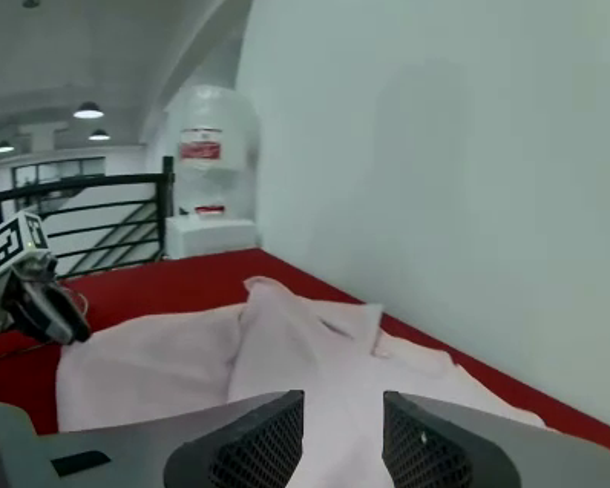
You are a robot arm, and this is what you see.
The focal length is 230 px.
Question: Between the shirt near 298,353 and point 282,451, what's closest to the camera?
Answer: point 282,451

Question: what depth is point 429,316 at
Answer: 40.3 cm

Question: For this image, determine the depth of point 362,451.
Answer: 17.0 cm

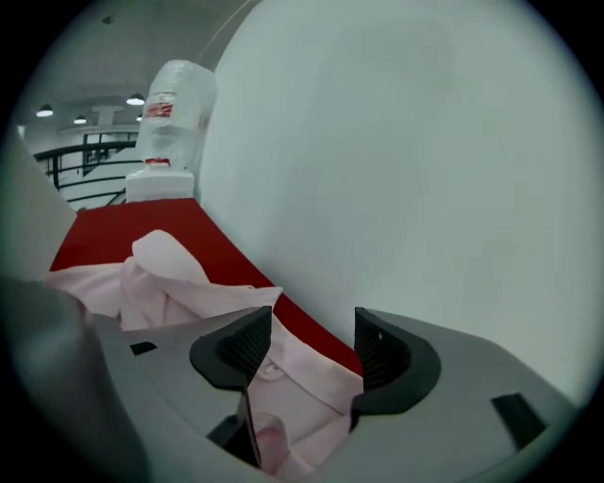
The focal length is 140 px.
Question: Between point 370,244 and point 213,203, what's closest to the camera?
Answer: point 370,244

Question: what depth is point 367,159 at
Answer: 14.2 cm

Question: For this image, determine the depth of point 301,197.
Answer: 20.2 cm

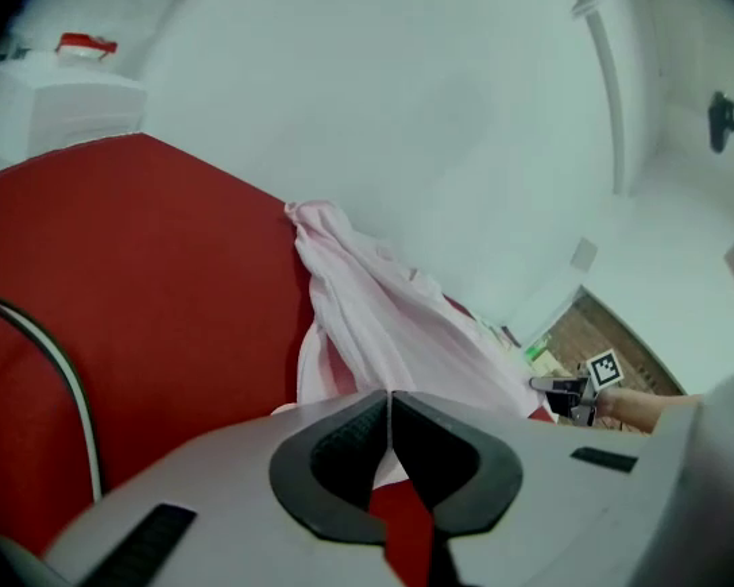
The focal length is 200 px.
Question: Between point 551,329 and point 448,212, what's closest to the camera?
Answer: point 448,212

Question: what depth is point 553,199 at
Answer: 65.4 cm

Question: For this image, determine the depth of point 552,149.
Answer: 49.5 cm

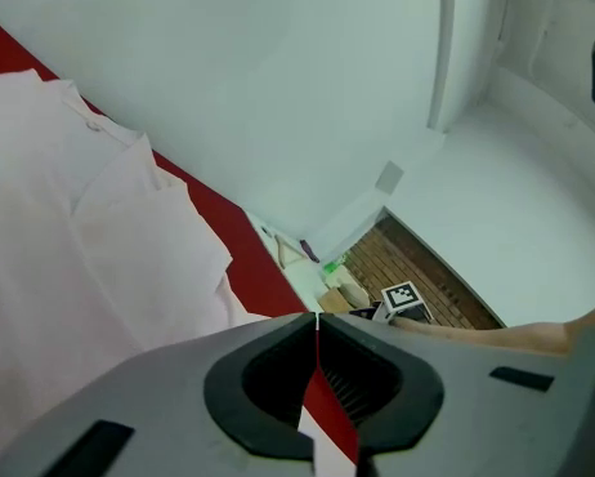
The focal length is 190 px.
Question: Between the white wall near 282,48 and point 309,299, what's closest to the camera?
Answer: the white wall near 282,48

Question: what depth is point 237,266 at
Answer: 41.5 cm

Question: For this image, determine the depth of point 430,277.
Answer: 122.3 cm

